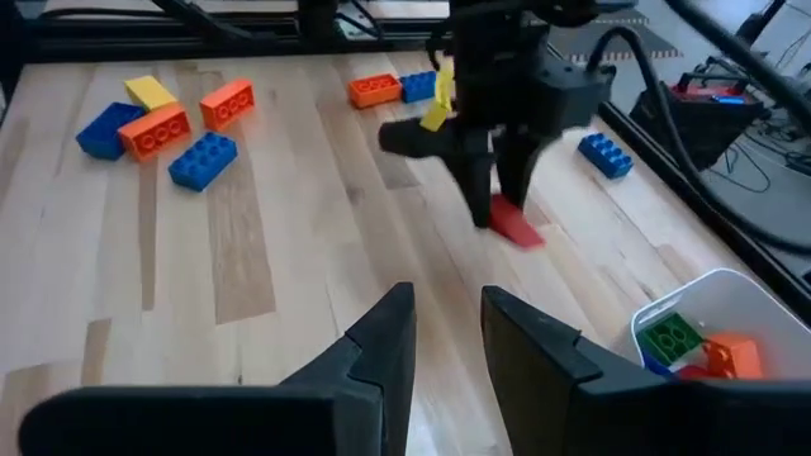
**Question:** Robot: what's my move to the green block at 668,337 in my own frame, on all axes, in centimeters?
**Answer:** 20.4 cm right, 14.9 cm down, 19.5 cm forward

**Question:** How far must you still advance to be level with the orange block at 226,103, in centimeters?
**Answer:** 39.0 cm

**Question:** Is it a move to the right to line the TCP up with the orange block at 226,103? (yes/no)
**Answer:** No

